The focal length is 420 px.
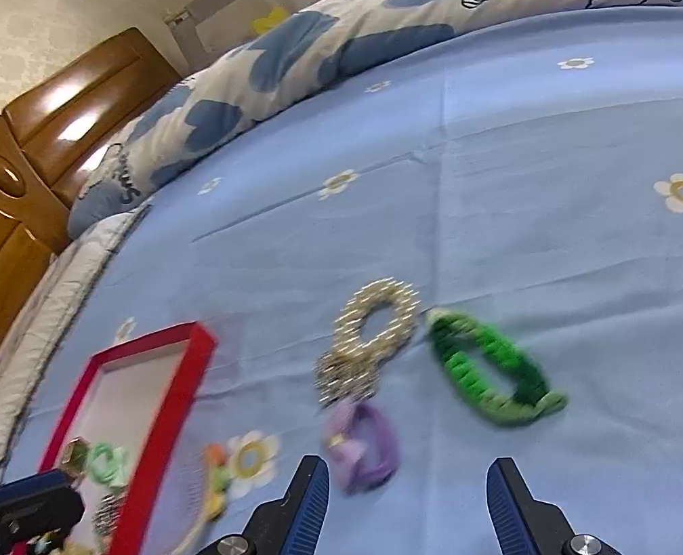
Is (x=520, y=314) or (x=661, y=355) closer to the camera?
(x=661, y=355)

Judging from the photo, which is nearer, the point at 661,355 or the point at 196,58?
the point at 661,355

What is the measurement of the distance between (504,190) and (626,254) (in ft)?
0.38

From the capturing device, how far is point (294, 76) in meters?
0.79

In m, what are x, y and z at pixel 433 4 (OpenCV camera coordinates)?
(0.141, -0.516, 0.641)

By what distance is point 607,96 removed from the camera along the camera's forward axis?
338 millimetres

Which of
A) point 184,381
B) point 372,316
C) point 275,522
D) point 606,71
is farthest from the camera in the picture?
point 606,71

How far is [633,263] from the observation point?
19.6 centimetres

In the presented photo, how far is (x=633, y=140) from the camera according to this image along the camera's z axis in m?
0.27

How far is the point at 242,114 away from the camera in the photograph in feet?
2.75

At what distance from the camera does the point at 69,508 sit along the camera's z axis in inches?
5.40

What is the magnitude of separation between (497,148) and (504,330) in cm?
20.7

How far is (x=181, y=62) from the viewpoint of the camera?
1571 millimetres

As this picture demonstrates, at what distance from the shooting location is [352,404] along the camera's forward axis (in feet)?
0.69

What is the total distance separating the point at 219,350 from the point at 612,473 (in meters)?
0.30

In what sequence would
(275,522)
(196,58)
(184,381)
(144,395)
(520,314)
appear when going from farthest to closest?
(196,58), (144,395), (184,381), (520,314), (275,522)

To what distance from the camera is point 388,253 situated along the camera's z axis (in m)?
0.31

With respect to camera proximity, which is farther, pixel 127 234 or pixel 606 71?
pixel 127 234

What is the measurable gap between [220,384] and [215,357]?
0.04 m

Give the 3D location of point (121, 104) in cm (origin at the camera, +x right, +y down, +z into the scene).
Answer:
(-83.5, -68.4, 132.4)

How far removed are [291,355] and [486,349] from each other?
140mm

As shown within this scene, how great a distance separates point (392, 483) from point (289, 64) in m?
0.82

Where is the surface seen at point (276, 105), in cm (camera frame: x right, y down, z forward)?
(-14.5, -36.7, 82.7)
